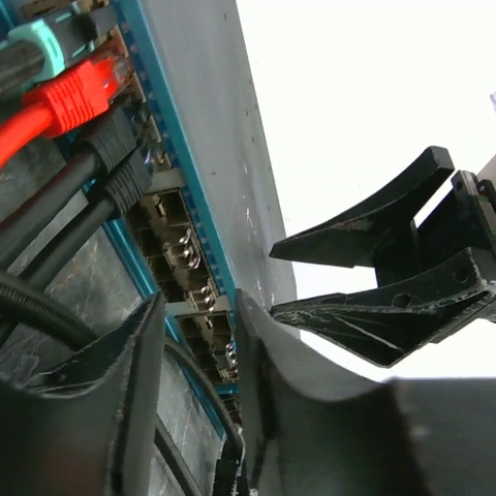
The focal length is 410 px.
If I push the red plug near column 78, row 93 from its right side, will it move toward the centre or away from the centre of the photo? Away from the centre
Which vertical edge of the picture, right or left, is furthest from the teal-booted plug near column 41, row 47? Right
